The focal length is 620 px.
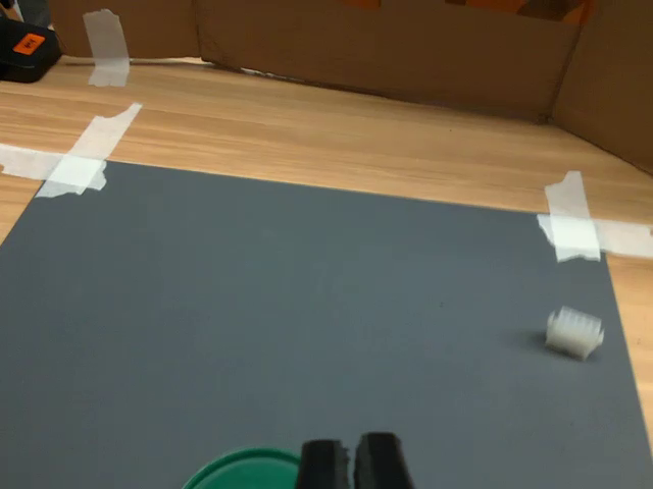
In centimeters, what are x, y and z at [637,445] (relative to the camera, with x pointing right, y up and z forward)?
(16.6, -10.7, 33.6)

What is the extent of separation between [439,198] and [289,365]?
0.613 feet

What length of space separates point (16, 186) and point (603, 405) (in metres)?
0.415

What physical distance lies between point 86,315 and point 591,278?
32.6cm

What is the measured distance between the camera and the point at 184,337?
0.369 m

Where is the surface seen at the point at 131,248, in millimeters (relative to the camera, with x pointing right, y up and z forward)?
(-132, -1, 417)

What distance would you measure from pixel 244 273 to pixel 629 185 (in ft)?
1.021

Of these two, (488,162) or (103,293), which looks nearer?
(103,293)

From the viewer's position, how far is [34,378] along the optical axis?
1.132 feet

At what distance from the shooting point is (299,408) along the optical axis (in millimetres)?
341

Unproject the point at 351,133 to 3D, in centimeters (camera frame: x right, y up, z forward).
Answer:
(2.0, 9.5, 52.3)

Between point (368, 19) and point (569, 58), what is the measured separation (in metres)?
0.167

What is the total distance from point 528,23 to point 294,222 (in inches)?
9.80

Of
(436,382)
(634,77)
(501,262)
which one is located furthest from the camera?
(634,77)

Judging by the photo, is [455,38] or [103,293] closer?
[103,293]

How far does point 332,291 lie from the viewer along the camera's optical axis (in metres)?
0.399

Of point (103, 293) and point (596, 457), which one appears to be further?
point (103, 293)

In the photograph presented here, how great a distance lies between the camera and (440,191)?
1.562ft

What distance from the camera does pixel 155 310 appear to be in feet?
1.252

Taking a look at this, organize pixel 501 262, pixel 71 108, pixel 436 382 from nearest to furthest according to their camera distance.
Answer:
pixel 436 382
pixel 501 262
pixel 71 108

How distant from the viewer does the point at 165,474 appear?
31.2 cm

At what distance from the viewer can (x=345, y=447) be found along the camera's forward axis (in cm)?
32.6

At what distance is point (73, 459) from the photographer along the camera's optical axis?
0.314 m
